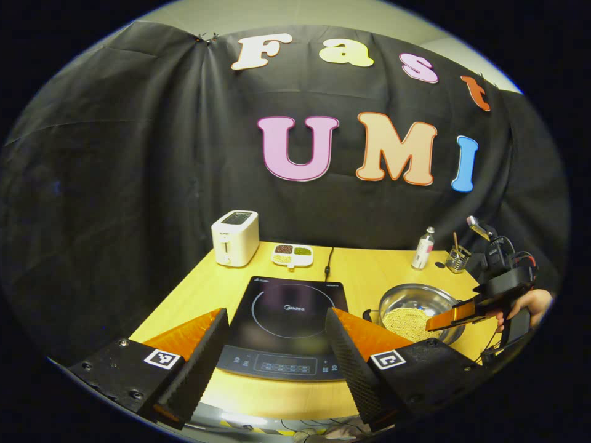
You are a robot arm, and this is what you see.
The point at <351, 321> is at a depth of 4.6 inches.
The range from the camera to the point at <396, 253> is 31.4 inches.
Between the point at <372, 232> and the point at <435, 274>, the lens is nearest to the point at <435, 274>.
The distance between the lens and the point at <193, 130> is 27.1 inches.
From the viewpoint of this photo, the point at <253, 117> is 26.7 inches away.
The estimated depth of the point at <308, 225> from the camera is 32.5 inches.
The distance separating the point at <351, 321> and the point at <308, 225> is roughly 27.9 inches.
